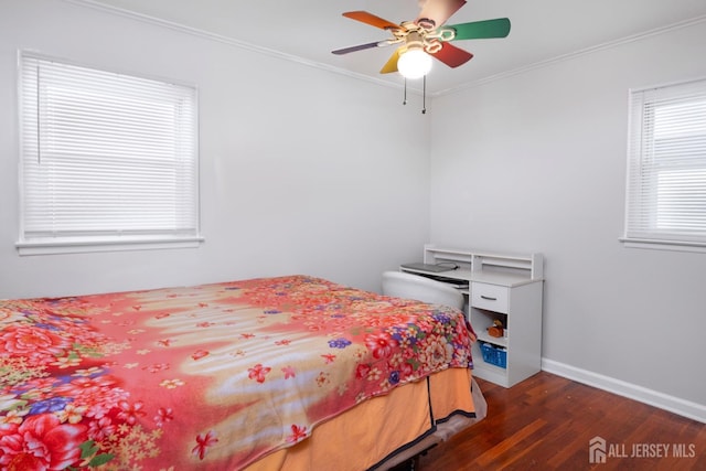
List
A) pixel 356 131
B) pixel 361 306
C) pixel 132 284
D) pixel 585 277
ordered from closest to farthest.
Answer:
pixel 361 306 < pixel 132 284 < pixel 585 277 < pixel 356 131

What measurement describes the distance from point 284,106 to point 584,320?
290 centimetres

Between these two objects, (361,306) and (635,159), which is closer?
(361,306)

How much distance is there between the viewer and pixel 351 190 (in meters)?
3.61

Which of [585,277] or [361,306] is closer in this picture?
[361,306]

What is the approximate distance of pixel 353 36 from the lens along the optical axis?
2750mm

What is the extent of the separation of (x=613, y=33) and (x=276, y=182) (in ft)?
8.58

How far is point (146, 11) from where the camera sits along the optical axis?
2.45 metres

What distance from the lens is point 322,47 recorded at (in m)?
2.97

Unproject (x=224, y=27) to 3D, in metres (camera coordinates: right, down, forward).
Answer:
(-0.86, -1.40, 2.66)

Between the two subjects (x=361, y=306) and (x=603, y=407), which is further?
(x=603, y=407)

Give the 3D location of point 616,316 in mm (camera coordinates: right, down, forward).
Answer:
(1932, 591, 2900)

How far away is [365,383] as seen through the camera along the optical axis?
1552mm

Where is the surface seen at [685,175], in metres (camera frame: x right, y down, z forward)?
(2.18, -0.39, 2.59)

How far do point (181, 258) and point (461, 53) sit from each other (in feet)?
7.20

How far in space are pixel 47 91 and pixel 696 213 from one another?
13.2 feet

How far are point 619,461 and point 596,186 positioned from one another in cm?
186

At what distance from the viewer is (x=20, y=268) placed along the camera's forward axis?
7.28 feet

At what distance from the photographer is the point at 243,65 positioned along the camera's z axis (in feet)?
9.64

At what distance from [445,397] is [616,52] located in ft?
8.96

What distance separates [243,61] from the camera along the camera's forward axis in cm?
293

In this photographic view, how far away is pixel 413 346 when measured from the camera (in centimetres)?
174

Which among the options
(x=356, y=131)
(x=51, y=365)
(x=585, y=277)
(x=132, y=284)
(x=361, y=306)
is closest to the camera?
(x=51, y=365)
